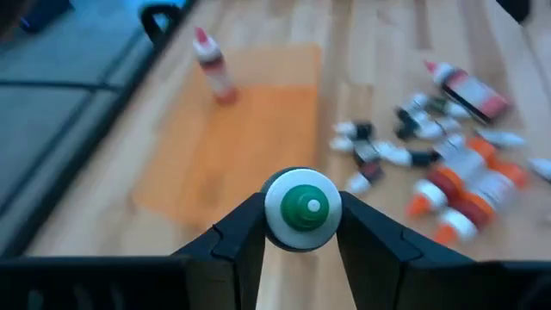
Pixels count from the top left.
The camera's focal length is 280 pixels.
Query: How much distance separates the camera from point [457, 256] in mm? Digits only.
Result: 60
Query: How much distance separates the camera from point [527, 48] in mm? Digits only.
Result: 407
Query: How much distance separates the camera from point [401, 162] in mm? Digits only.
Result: 321
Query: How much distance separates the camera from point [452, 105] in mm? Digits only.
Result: 349
